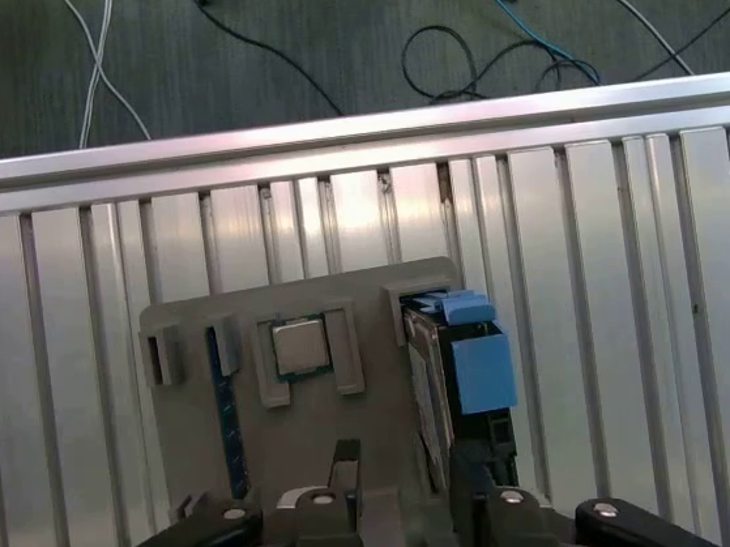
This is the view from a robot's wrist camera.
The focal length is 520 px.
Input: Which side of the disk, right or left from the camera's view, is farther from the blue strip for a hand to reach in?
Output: Right
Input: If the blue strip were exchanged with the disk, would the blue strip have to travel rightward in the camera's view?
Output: Yes
